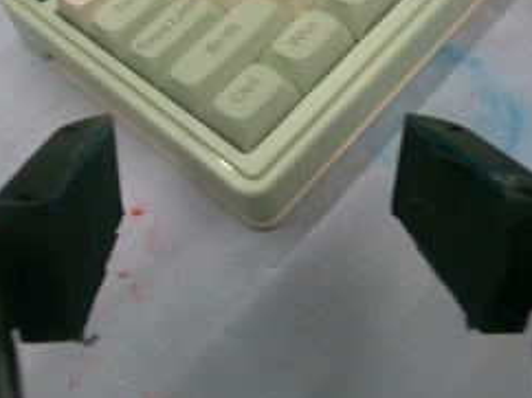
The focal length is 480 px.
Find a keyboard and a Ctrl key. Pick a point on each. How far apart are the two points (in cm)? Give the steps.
Keyboard: pixel (245, 29), depth ≈ 13.8 cm
Ctrl key: pixel (258, 100), depth ≈ 12.6 cm
Difference in the image plane ≈ 2.3 cm
Depth difference = 13.8 - 12.6 = 1.2 cm
Distance = √(difference in the image plane² + depth difference²) = √(2.3² + 1.2²) = 2.6 cm
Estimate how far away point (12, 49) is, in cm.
21.1
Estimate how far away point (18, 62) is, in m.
0.20
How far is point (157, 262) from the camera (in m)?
0.14
